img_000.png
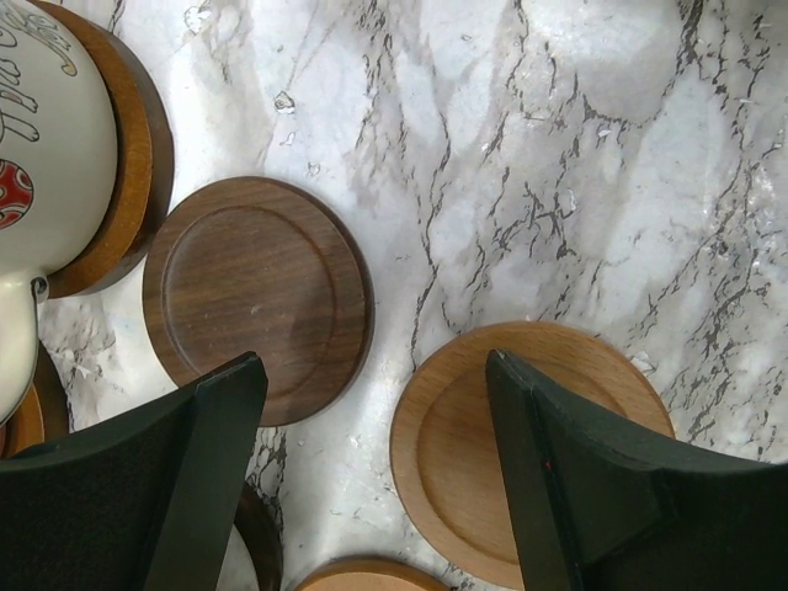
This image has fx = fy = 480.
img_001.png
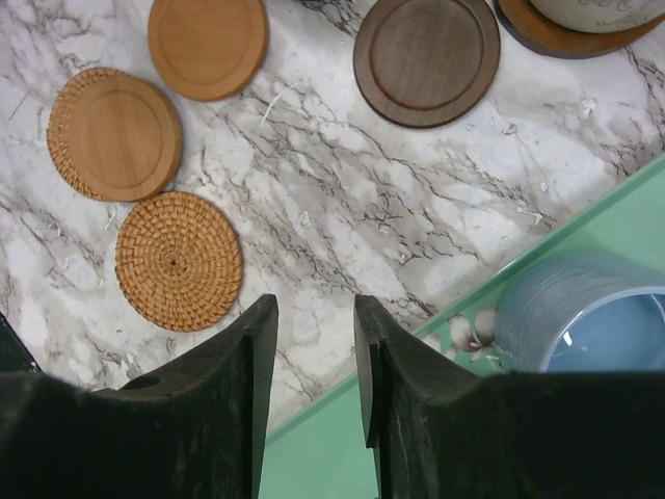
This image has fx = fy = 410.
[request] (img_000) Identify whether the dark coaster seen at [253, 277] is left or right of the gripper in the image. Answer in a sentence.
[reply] Pretty sure it's left.
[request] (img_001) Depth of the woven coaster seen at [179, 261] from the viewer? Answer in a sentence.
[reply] I'd estimate 30.8 cm.
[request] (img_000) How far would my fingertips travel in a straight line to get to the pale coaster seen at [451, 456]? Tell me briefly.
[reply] 4.0 cm in a straight line.
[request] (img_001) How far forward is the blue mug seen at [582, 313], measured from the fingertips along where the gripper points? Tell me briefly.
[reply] 0.8 cm in the pointing direction.
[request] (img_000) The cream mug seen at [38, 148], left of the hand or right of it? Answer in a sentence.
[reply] For the cream mug seen at [38, 148], it's left.
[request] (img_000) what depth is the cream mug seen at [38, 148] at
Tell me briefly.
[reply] 14.0 cm or so.
